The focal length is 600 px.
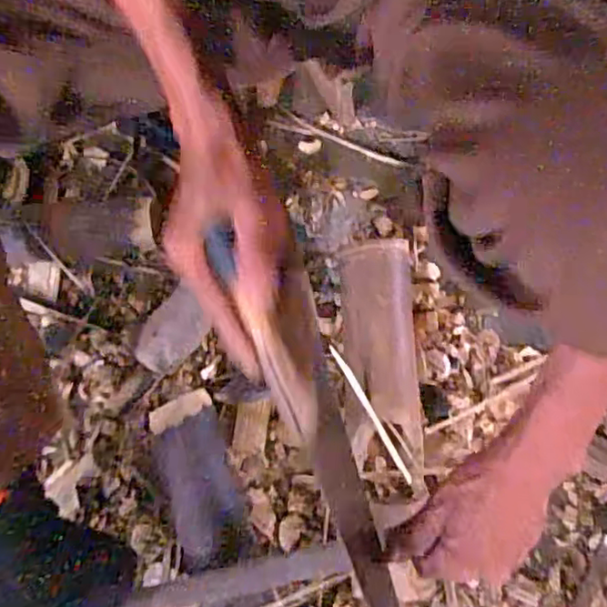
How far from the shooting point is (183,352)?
0.561m

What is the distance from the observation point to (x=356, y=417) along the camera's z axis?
23.00 inches

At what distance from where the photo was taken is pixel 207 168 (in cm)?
35.9

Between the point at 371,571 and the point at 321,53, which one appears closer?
the point at 321,53

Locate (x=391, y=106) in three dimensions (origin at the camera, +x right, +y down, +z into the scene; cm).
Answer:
(9.5, -21.0, 60.7)

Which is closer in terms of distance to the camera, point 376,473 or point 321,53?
point 321,53

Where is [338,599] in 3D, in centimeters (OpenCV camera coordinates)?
(3.4, 24.3, 55.5)

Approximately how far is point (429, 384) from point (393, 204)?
18.8 centimetres

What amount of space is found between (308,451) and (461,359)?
169 millimetres

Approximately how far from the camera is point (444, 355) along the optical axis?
0.588 m

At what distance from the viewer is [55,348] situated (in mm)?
610

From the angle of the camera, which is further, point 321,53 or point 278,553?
point 278,553

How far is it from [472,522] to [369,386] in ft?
0.561

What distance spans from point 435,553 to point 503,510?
59mm

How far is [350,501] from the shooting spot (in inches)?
22.49

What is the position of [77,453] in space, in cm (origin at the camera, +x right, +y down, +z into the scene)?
(-20.2, 13.0, 59.3)

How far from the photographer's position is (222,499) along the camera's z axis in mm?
582

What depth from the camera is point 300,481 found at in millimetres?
581

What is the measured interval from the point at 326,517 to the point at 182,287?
24.2 centimetres

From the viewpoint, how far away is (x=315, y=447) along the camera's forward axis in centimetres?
58.4

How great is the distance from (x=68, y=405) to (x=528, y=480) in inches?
16.42
